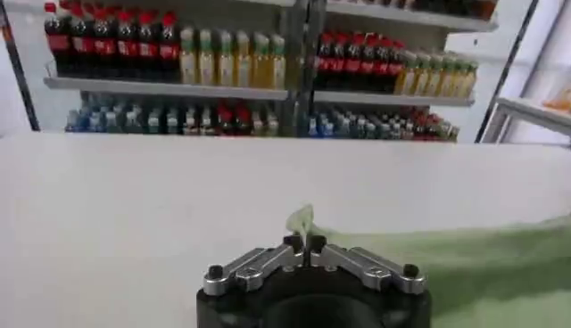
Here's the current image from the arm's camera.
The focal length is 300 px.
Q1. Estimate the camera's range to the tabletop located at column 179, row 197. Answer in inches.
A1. 14.6

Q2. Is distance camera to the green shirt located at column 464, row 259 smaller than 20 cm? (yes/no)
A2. No.

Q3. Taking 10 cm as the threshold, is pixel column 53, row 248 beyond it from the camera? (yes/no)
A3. Yes.

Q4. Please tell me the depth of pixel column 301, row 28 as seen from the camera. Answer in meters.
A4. 1.116

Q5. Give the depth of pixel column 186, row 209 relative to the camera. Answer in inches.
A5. 13.8

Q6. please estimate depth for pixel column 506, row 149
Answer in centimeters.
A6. 68.9

